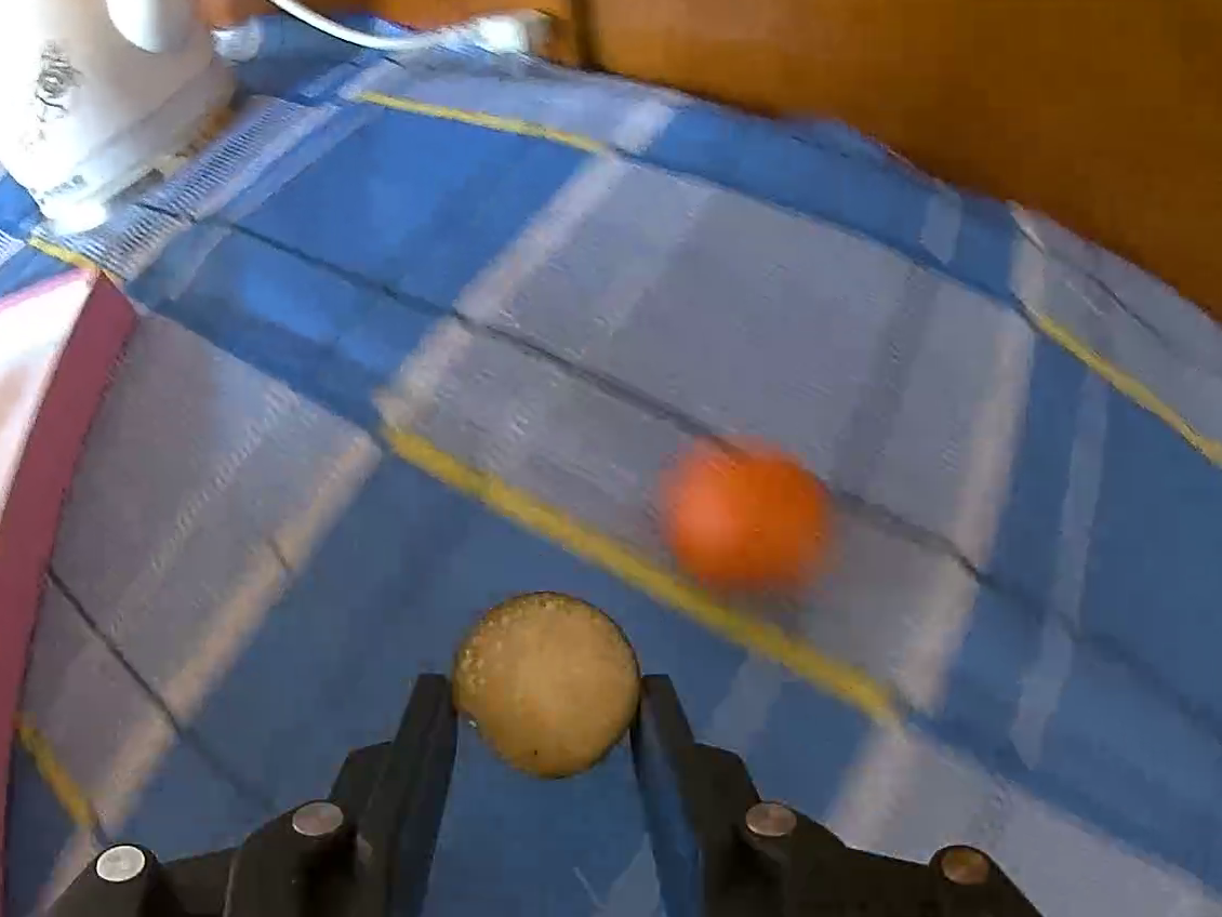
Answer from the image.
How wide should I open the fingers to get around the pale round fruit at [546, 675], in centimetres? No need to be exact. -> 3 cm
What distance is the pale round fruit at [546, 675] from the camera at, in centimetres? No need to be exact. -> 10 cm
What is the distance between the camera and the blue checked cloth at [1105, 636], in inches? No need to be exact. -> 6 in
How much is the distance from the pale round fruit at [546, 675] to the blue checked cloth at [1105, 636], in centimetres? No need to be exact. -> 17 cm
